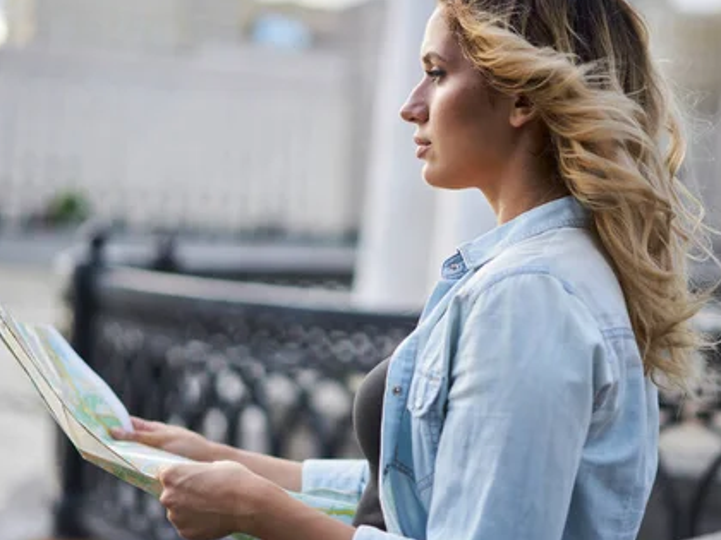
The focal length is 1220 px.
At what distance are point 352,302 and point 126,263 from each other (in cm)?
255

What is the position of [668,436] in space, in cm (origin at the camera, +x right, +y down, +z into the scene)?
(150, 81, 590)

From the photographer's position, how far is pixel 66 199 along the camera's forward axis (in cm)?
2837

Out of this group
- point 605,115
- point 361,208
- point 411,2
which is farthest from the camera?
point 361,208

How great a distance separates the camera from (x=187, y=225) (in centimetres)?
3124

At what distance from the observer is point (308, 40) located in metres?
37.6

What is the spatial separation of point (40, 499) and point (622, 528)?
14.3ft

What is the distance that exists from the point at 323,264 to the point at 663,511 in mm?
3570

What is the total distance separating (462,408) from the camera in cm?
114

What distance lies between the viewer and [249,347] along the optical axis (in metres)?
3.62

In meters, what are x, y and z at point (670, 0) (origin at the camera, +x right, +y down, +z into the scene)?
(5.79, -5.04, 22.63)

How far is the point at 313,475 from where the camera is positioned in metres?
1.60

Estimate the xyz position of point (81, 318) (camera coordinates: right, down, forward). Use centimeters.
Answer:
(-99, 17, 434)

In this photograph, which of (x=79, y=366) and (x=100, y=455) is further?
(x=79, y=366)

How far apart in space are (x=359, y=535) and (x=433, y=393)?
155 mm

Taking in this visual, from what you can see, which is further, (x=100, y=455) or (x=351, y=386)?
(x=351, y=386)

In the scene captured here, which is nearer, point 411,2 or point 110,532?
point 110,532

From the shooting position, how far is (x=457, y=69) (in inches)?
52.1

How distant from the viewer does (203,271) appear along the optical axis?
22.3 feet

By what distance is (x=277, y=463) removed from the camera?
162cm

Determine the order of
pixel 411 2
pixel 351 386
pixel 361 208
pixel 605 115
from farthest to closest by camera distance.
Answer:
pixel 361 208 > pixel 411 2 > pixel 351 386 > pixel 605 115

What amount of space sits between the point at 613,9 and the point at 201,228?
3000 cm

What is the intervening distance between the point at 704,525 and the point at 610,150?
3.80 meters
